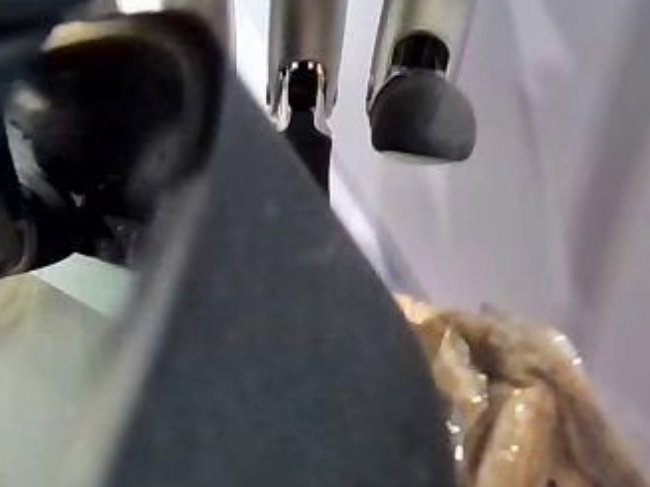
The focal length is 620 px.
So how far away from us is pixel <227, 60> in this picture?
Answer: 9.7 centimeters
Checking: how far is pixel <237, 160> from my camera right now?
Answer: 8.7 centimeters
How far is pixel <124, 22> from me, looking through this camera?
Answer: 9.1 centimeters
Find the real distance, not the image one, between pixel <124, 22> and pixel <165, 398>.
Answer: 5.6 centimeters
